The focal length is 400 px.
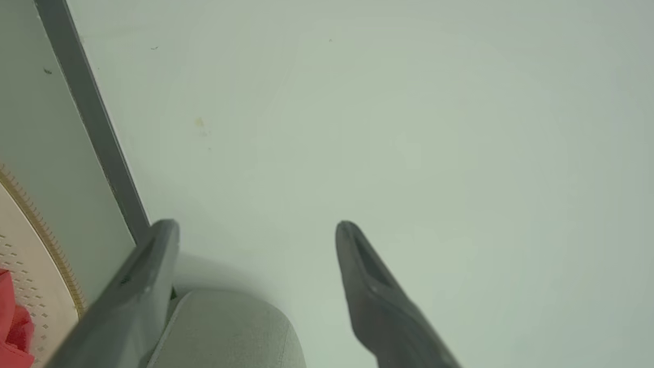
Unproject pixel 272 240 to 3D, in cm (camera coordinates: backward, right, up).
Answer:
(-71.9, -9.9, -10.6)

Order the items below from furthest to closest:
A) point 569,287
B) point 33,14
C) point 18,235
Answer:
1. point 569,287
2. point 33,14
3. point 18,235

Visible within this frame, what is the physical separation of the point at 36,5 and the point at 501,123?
697 millimetres

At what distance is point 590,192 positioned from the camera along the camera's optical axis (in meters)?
0.634

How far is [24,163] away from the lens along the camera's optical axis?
1.621ft

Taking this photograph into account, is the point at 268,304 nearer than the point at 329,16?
No

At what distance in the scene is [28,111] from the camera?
1.669ft

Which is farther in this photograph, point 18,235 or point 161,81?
point 161,81

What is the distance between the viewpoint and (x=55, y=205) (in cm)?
54.8

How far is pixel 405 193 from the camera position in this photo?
65.5 centimetres

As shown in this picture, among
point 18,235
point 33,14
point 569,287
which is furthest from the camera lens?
point 569,287

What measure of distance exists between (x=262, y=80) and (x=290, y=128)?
0.274 feet

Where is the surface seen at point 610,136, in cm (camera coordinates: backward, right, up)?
(-59.2, 37.5, 6.2)

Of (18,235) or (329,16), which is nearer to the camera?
(18,235)

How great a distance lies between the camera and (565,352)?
79.4cm

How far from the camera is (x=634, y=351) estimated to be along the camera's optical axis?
0.778 m

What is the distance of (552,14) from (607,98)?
0.136 meters

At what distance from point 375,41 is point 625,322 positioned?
0.660 m

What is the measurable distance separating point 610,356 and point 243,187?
2.469ft

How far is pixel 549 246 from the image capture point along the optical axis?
68.3 cm

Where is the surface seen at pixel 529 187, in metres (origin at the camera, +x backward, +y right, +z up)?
(-0.637, 0.295, -0.007)

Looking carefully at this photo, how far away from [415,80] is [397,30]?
70 millimetres

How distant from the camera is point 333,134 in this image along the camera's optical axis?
61.5cm
